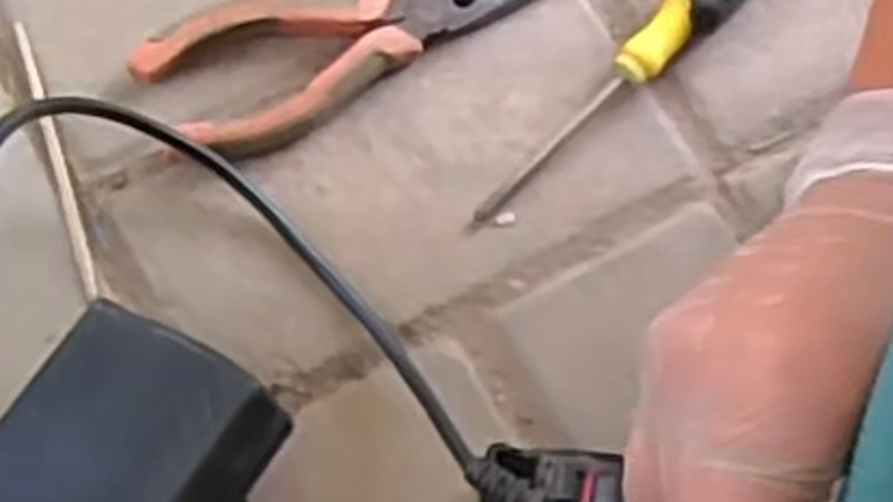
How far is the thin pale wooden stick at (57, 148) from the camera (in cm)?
47.6
